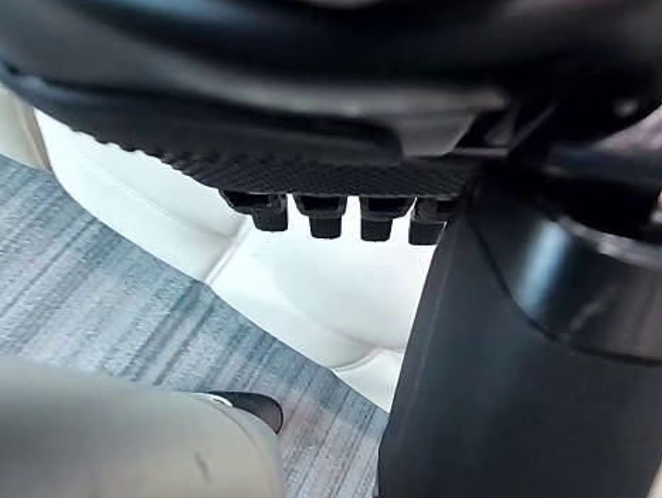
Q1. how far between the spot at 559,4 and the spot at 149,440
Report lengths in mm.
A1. Looks like 126 mm.

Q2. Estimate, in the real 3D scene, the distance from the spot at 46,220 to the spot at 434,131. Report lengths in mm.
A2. 660 mm

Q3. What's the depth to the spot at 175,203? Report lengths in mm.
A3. Close to 369 mm.

